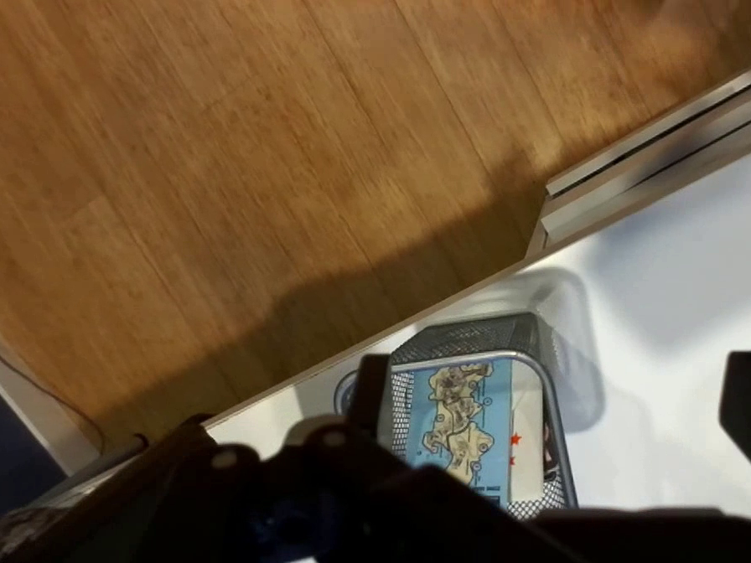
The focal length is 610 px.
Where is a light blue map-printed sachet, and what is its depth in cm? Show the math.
Pixel: (461, 392)
Edge pixels: (408, 429), (509, 433)
Apparent span = √((509 − 408)² + (433 − 429)²) = 101 px
Physical span ≈ 5.3 cm
Distance = focal length × physical span ÷ apparent span = 610 × 5.3 ÷ 101 = 32.0 cm
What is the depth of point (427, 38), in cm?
105.3
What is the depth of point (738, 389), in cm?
15.2
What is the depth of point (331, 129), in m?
1.131
